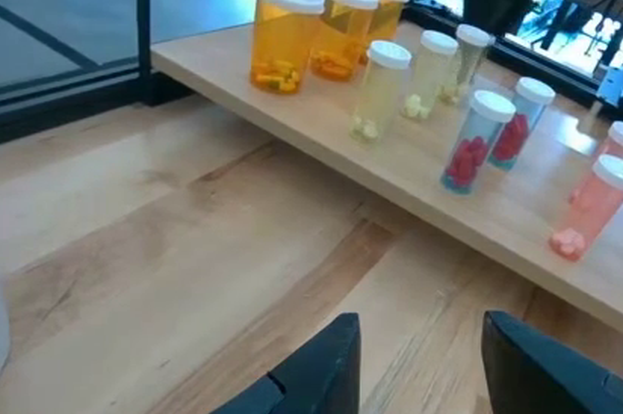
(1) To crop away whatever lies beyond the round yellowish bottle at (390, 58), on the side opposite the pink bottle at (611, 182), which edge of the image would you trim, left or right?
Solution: Left.
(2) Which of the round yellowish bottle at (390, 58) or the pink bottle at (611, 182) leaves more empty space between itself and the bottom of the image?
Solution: The round yellowish bottle.
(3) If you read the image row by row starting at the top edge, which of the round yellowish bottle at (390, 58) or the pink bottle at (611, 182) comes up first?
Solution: The round yellowish bottle.
